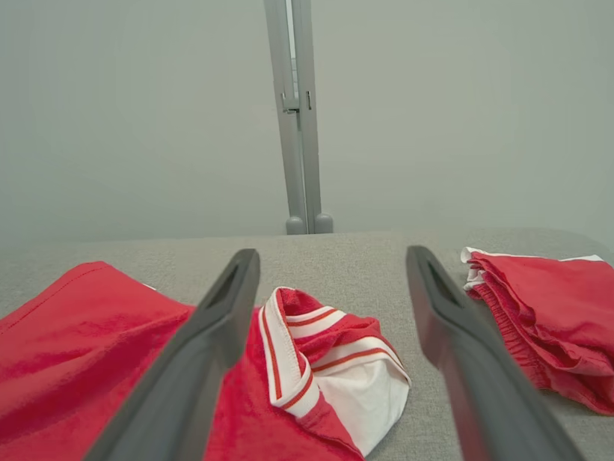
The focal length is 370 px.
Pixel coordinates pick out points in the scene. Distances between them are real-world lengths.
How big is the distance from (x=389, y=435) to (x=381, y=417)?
0.67 inches

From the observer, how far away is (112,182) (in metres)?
0.752

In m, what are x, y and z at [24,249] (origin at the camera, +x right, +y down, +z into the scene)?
(-0.386, 0.026, 0.504)

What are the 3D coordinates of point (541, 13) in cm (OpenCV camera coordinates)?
(39.7, -36.8, 59.3)

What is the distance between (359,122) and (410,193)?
0.180 m

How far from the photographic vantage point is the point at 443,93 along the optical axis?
0.656 m

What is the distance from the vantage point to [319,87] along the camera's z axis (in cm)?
66.6

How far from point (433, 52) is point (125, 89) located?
0.556 metres

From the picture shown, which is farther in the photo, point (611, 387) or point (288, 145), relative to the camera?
point (288, 145)

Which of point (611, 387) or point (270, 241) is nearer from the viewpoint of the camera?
point (611, 387)

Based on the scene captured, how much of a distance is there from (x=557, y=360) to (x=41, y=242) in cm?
95.1

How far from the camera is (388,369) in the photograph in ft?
0.811

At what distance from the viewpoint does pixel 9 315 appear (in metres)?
0.353

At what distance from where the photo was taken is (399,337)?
0.314m

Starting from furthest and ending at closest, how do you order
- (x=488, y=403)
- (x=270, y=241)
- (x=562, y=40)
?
(x=562, y=40)
(x=270, y=241)
(x=488, y=403)

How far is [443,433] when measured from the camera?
242 millimetres

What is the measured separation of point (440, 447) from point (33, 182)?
86.3 centimetres

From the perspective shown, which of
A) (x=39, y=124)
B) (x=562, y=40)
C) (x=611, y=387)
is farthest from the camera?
(x=39, y=124)

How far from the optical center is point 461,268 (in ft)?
1.308

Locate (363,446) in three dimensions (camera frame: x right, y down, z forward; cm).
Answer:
(3.6, 13.7, 23.0)

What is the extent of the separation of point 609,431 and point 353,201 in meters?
0.566

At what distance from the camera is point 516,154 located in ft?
2.304

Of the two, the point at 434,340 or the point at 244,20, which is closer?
the point at 434,340
